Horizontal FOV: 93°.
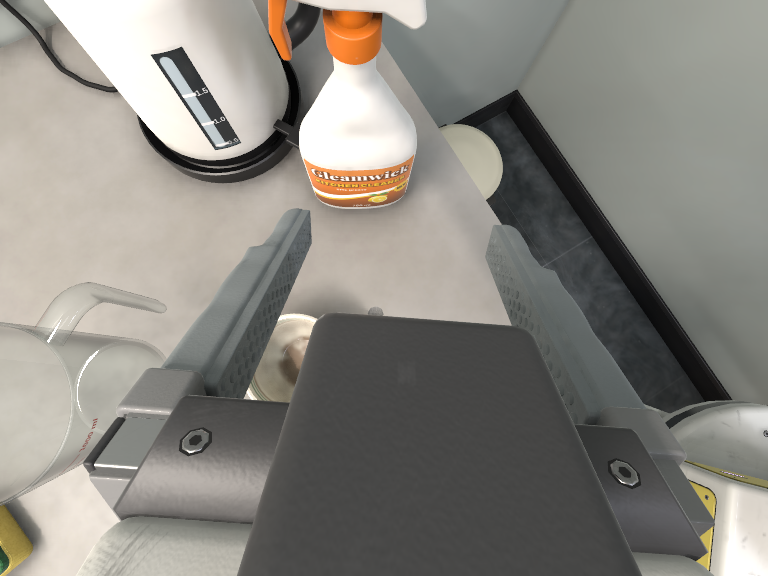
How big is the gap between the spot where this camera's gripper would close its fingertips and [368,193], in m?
0.218

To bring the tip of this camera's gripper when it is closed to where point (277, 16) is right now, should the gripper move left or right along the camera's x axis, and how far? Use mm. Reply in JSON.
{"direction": "left", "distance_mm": 63}

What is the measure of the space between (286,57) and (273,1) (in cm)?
3.6

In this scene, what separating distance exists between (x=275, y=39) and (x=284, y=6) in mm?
22

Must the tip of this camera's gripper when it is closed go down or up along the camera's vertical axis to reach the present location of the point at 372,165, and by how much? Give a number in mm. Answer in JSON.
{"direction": "up", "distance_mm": 81}

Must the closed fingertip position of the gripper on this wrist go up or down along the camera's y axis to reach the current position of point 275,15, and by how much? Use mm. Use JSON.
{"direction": "up", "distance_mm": 118}

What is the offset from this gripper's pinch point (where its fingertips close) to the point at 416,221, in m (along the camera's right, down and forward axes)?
(0.030, -0.052, 0.253)

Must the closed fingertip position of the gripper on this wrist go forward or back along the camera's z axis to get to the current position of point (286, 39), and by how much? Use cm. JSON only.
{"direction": "forward", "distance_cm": 4.3}

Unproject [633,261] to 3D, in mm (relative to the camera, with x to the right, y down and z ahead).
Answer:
(877, -93, 1282)

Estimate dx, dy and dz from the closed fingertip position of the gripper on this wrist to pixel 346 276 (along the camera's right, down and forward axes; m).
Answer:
(-0.049, 0.012, 0.240)

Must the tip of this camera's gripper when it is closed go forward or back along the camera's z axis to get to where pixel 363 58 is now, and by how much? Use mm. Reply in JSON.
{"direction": "forward", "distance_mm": 45}

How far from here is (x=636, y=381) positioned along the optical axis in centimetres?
131.8

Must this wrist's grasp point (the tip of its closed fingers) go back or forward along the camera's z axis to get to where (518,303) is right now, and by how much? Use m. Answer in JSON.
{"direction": "back", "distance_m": 0.043}

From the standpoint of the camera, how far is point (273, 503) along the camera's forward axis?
30mm

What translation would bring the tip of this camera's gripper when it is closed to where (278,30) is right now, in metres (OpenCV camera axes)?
(-0.065, -0.116, 0.033)

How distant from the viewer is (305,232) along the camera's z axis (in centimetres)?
15.5

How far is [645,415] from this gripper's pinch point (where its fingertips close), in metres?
0.114

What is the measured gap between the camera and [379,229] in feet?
1.367

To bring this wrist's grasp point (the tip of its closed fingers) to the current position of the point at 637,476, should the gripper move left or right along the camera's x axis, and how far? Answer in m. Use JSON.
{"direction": "right", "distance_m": 0.032}
